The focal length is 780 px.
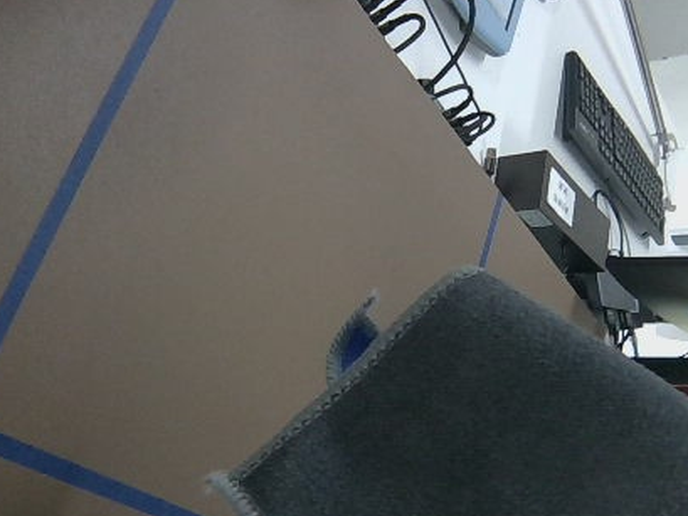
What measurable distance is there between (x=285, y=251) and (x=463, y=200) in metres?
0.250

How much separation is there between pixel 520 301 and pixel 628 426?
0.170 ft

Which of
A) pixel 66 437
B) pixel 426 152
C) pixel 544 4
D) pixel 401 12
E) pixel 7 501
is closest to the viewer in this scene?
pixel 7 501

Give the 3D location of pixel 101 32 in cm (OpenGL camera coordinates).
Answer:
(-13.3, 12.4, -44.1)

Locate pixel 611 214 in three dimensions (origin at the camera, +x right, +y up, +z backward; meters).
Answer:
(0.453, 0.074, -1.308)

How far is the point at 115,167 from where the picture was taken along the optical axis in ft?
1.451

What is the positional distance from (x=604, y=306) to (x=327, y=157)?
68.2 cm

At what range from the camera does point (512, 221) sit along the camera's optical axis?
80.9cm

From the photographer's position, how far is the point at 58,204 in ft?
1.358

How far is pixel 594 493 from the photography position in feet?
0.720

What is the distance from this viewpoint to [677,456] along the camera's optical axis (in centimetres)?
21.9

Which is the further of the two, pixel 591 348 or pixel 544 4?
pixel 544 4

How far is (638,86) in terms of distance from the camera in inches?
57.30

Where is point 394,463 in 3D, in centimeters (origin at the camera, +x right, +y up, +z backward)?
(1.5, -6.3, -23.7)

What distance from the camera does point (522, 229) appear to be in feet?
2.719

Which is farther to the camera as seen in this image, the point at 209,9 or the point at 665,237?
the point at 665,237

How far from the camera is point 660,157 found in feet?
4.987

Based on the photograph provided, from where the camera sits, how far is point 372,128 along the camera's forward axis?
2.067 ft

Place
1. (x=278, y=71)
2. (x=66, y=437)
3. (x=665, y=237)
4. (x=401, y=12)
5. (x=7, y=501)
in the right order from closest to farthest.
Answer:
1. (x=7, y=501)
2. (x=66, y=437)
3. (x=278, y=71)
4. (x=401, y=12)
5. (x=665, y=237)

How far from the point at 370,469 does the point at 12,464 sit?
0.229 m

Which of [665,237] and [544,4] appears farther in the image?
[665,237]

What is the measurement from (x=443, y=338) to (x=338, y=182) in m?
0.357
